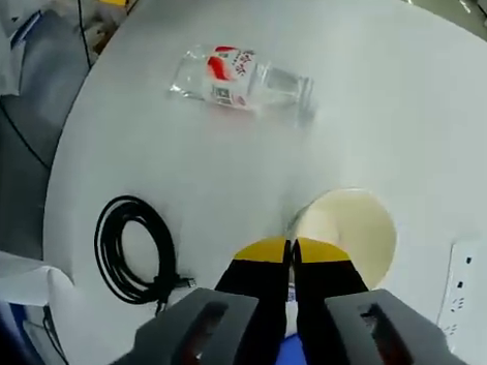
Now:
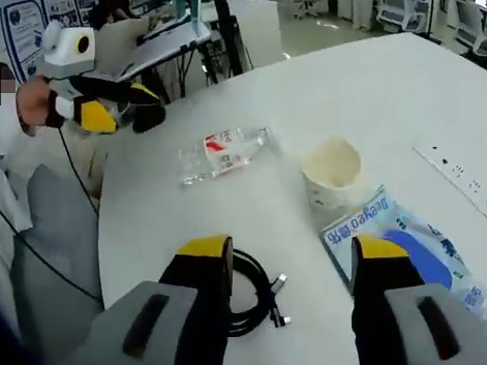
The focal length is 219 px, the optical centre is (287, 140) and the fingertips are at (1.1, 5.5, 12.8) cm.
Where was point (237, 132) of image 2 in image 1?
[258, 69]
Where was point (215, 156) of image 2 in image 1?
[211, 83]
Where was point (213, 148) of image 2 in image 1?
[214, 70]
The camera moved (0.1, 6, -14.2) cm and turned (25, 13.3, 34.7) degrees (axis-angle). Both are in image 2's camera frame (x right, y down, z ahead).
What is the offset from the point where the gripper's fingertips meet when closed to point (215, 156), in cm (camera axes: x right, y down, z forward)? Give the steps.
Same point in image 1: (211, 83)
Lens distortion: small
With the camera's turn undone = (211, 83) rotated by (-25, -13.3, -34.7) degrees = (155, 253)
Parallax in y = 253 - 156 = 97 px
Pixels from centre = 253 - 140 = 113 px
Depth = (focal length * move down - pixels from centre * move ahead) / parallax = (219 * 6 - 113 * (-14.2)) / 97 = (1314 - (-1604.6)) / 97 = 2918.6 / 97 = 30.1 cm
Right of the camera ≈ -10.2 cm
Down from the camera ≈ 2.4 cm
Offset = (right, down, depth) - fingertips = (-10.2, 2.4, 30.1) - (1.1, 5.5, 12.8) = (-11.3, -3.1, 17.3) cm
Between the fingers? no
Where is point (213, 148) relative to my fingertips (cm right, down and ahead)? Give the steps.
Same point in image 1: (214, 70)
Lens distortion: small
With the camera's turn undone = (214, 70) rotated by (-25, -13.3, -34.7) degrees = (152, 238)
Parallax in y = 238 - 148 = 90 px
Pixels from centre = 238 - 140 = 98 px
Depth = (focal length * move down - pixels from centre * move ahead) / parallax = (219 * 6 - 98 * (-14.2)) / 90 = (1314 - (-1391.6)) / 90 = 2705.6 / 90 = 30.1 cm
Right of the camera ≈ -10.5 cm
Down from the camera ≈ 1.2 cm
Offset = (right, down, depth) - fingertips = (-10.5, 1.2, 30.1) - (1.1, 5.5, 12.8) = (-11.6, -4.3, 17.3) cm
Between the fingers? no
